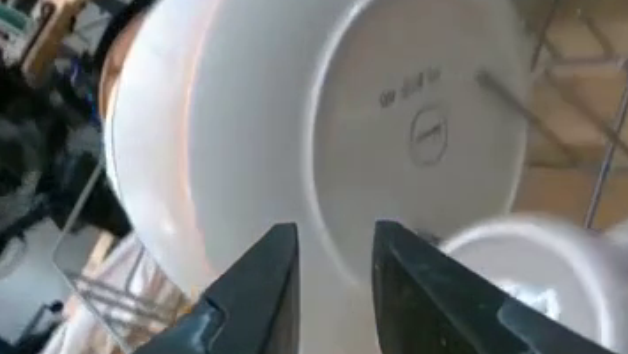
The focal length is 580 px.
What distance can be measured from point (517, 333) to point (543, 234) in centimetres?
12.4

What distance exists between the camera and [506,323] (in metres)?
0.067

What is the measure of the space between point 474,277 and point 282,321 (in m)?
0.027

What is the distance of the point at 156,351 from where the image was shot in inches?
2.38

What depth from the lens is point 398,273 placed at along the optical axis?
90 mm

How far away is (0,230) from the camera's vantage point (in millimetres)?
2505

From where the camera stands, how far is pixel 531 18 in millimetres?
419

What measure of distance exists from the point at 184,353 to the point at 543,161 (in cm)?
34.6

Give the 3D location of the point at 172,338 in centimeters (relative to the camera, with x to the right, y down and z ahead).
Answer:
(-1.6, 1.8, 6.3)

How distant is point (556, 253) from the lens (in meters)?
0.173

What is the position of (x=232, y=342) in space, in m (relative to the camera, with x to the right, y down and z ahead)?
(-0.009, 0.018, 0.062)

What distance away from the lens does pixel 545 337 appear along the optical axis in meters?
0.064

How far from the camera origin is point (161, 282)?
24.68 inches

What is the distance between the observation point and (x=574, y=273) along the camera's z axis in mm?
168

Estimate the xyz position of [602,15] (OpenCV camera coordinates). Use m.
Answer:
(0.188, -0.106, 0.374)
